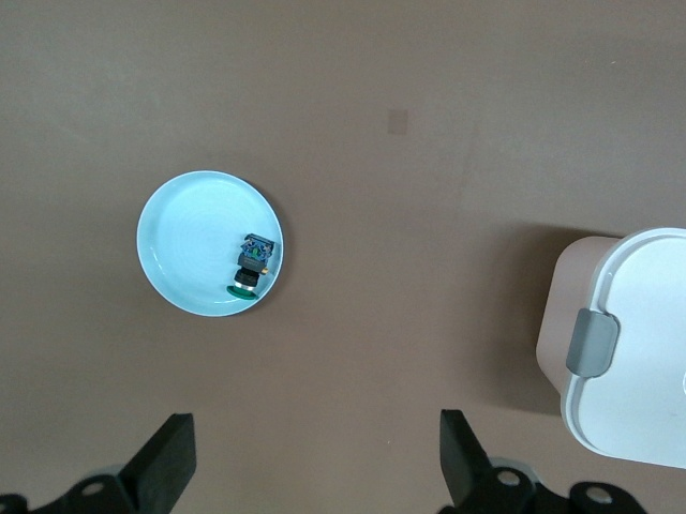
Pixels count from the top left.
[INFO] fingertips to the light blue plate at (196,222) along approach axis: 36.8 cm
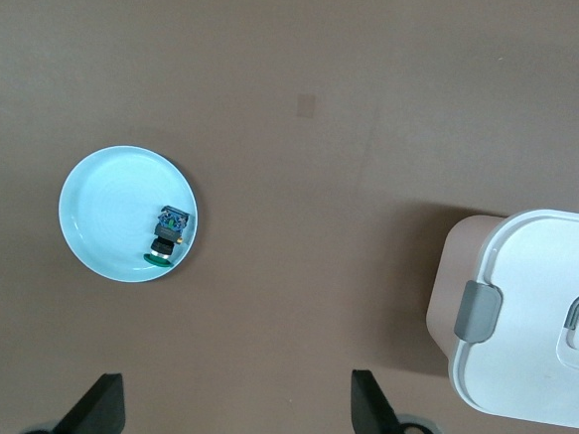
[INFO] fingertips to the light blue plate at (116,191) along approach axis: 36.2 cm
